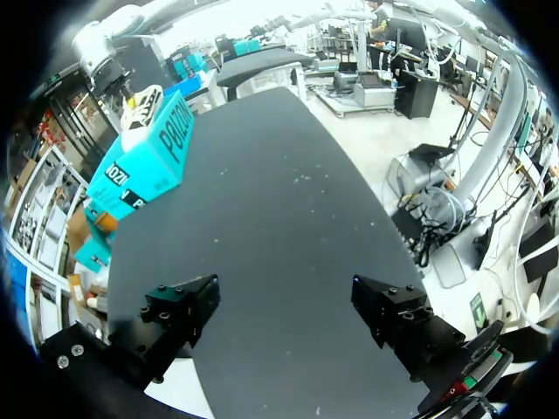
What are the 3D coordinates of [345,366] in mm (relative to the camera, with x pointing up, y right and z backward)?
(-201, 80, -173)

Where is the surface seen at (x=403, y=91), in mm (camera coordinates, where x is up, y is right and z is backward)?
(1384, 1325, -1399)

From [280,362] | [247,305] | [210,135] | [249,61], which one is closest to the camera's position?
[280,362]

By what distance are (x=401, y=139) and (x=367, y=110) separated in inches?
20.75

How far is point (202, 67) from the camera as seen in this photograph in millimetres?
1272

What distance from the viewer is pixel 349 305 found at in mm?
218

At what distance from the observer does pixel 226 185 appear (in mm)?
372

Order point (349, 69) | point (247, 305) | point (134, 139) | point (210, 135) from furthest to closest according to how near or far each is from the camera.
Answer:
point (349, 69) > point (210, 135) > point (134, 139) > point (247, 305)

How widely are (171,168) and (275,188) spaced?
0.26 meters

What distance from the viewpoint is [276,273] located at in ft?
0.86

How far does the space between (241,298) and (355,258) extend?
17.7 cm

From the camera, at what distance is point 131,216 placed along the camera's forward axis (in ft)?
1.30

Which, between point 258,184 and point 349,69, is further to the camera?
point 349,69

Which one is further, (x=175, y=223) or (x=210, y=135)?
(x=210, y=135)

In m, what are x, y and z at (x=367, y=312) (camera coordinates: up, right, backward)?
(-0.051, 0.043, -0.080)

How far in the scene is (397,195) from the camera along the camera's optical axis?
973 mm

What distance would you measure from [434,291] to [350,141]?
130.3cm

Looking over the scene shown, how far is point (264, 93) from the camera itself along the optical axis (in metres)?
0.62

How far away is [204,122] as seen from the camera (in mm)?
574

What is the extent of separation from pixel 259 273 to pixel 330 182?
0.655 feet

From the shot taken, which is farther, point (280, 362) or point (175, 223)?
point (175, 223)

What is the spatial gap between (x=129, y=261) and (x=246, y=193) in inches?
13.48

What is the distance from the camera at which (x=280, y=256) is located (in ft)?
0.90
